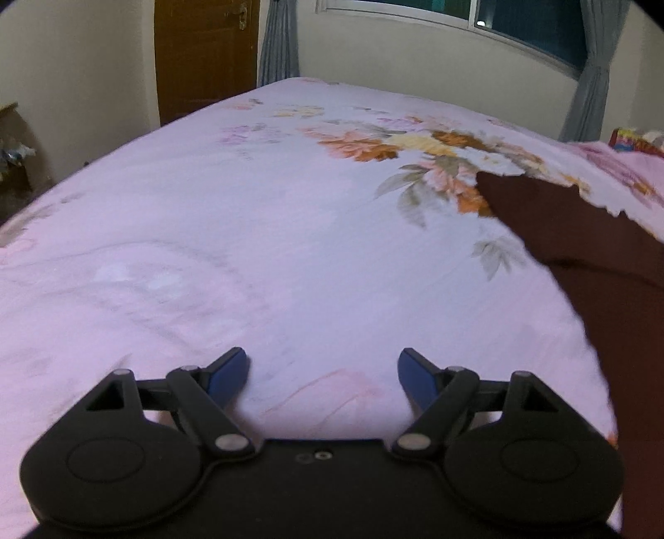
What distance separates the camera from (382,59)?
54.57 inches

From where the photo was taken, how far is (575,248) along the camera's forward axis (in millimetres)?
240

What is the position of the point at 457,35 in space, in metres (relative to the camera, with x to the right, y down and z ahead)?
(0.737, -1.364, 1.195)

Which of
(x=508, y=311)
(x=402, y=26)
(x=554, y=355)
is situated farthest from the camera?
(x=402, y=26)

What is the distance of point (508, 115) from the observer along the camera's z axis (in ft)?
4.593

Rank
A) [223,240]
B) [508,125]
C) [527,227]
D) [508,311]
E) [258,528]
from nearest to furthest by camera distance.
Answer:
1. [258,528]
2. [508,311]
3. [223,240]
4. [527,227]
5. [508,125]

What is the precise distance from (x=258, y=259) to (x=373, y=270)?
7.7cm

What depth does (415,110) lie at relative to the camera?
0.669 meters

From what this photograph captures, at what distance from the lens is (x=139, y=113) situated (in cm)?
169.4

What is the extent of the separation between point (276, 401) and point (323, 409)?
0.021 metres

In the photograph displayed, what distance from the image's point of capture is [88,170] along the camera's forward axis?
0.315 m

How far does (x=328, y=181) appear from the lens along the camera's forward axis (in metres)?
0.292

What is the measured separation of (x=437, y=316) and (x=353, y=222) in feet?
0.346

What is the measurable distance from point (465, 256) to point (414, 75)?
1685 mm

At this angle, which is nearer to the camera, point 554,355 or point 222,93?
point 554,355

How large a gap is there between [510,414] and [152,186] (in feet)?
1.109

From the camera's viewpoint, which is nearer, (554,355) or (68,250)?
(554,355)

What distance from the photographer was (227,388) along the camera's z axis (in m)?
0.114

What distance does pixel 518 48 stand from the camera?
1123mm

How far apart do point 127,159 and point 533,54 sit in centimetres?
203.2

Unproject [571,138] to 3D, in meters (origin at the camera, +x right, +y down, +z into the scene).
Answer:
(1.481, -0.854, 1.262)

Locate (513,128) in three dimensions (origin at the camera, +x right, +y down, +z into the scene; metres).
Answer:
(0.592, -0.476, 0.752)
